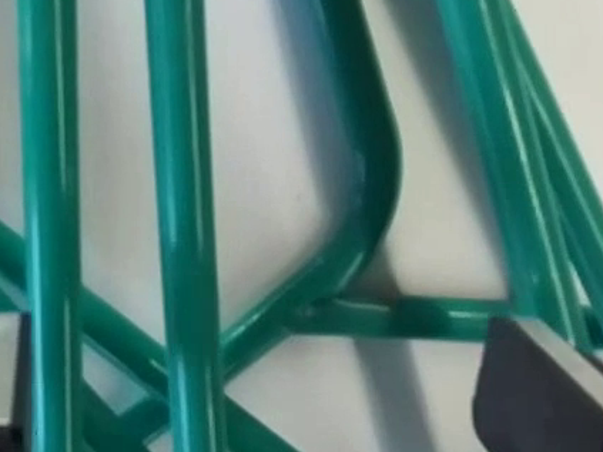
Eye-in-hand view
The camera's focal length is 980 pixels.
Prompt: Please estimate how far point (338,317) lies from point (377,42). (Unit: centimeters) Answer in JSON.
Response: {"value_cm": 5}

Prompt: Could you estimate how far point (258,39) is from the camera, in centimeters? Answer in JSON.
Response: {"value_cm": 18}

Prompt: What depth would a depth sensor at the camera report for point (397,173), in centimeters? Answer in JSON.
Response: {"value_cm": 19}

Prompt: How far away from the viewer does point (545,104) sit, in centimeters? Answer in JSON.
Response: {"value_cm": 19}

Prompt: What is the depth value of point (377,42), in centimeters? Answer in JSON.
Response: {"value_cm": 19}

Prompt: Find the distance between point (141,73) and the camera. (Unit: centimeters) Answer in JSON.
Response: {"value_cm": 18}

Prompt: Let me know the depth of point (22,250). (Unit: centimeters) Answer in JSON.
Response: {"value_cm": 18}

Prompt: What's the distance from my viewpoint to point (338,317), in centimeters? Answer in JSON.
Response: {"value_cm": 20}

